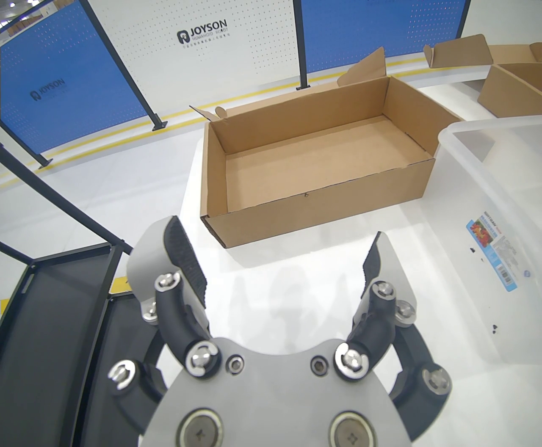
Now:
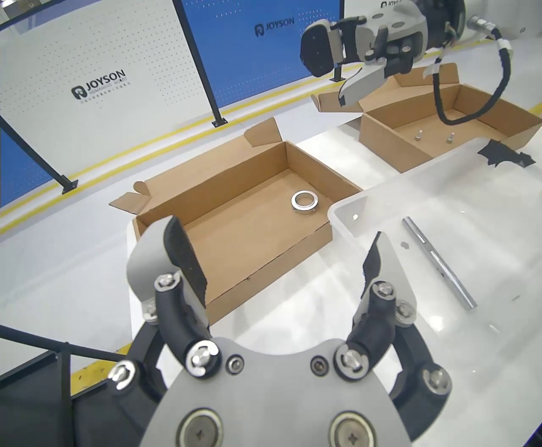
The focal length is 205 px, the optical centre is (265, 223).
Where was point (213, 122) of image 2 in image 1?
[297, 88]
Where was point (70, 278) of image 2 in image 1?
[141, 201]
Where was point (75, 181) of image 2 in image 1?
[165, 122]
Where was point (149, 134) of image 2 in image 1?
[236, 89]
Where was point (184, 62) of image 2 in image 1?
[287, 17]
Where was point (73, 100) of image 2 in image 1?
[177, 43]
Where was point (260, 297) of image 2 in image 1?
[313, 232]
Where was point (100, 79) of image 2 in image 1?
[203, 27]
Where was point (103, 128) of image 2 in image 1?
[197, 76]
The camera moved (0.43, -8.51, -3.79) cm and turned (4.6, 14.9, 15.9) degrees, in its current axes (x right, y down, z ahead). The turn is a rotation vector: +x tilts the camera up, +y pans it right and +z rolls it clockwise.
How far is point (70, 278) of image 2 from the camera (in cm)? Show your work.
In image 1: (141, 201)
Lens distortion: too large to triangulate
Depth by eye ~ 99.6 cm
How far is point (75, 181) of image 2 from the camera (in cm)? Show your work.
In image 1: (165, 122)
Lens distortion: too large to triangulate
Depth by eye ~ 144.4 cm
